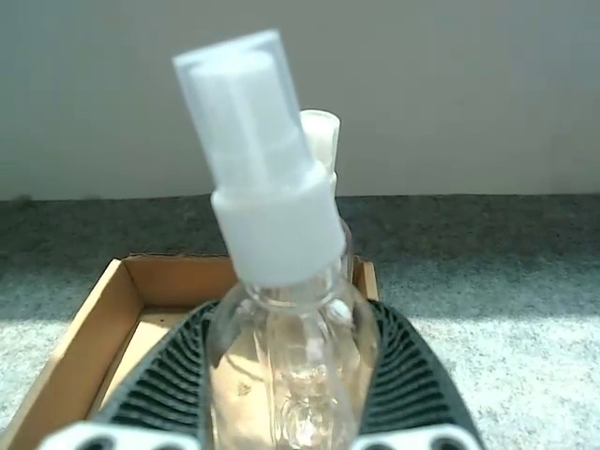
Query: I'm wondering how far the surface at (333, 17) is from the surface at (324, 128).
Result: Approx. 17.1 cm
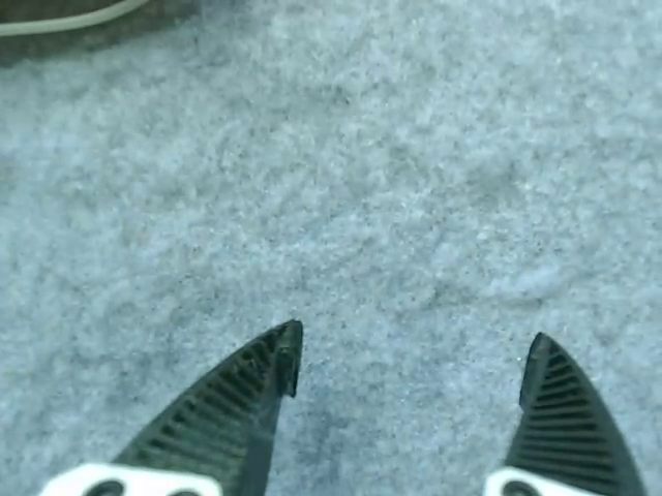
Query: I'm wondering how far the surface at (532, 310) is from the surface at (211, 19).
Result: Approx. 13.7 cm
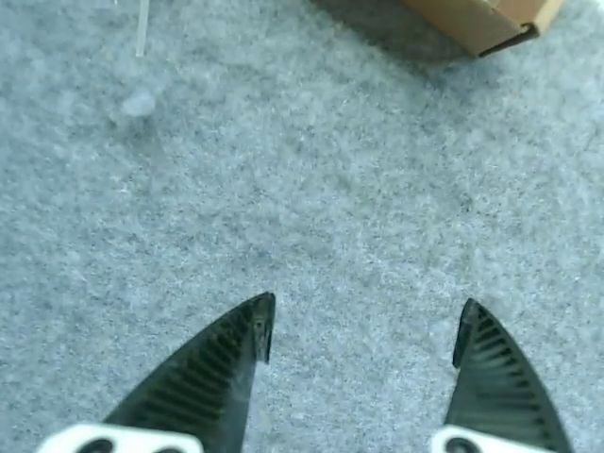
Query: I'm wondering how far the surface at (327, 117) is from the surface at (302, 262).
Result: Approx. 6.8 cm
